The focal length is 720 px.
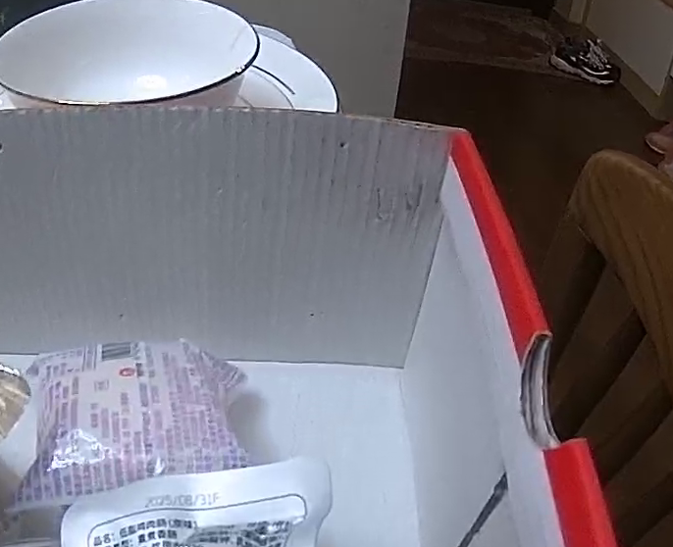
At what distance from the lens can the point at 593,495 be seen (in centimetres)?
12.8

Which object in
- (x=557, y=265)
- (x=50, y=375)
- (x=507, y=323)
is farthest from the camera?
(x=557, y=265)

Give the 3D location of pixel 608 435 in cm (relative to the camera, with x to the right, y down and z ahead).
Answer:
(17.4, 9.3, 43.0)

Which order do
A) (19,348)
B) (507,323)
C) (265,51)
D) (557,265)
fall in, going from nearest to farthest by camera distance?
(507,323) → (19,348) → (265,51) → (557,265)

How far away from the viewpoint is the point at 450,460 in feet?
0.69

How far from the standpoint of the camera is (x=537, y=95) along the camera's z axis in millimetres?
2329

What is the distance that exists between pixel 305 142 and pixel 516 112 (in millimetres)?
2113

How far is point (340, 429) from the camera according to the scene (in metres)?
0.26

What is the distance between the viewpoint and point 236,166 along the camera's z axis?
0.735ft

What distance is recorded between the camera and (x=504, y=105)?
7.275 ft

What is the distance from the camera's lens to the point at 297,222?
0.782 feet

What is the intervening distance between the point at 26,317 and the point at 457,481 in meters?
0.16

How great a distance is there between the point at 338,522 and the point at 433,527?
33 millimetres

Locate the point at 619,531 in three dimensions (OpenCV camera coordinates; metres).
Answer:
(0.169, 0.138, 0.382)

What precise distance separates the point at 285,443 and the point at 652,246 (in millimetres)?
260

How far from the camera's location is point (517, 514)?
0.485 ft

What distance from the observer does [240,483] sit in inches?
6.03

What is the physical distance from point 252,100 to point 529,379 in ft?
0.73

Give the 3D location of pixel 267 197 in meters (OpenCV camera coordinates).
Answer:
(-0.021, -0.024, 0.232)

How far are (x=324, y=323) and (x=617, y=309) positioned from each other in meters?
0.29

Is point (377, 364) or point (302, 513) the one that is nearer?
point (302, 513)

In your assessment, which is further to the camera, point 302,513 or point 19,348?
point 19,348

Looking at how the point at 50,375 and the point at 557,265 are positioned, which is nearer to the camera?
the point at 50,375
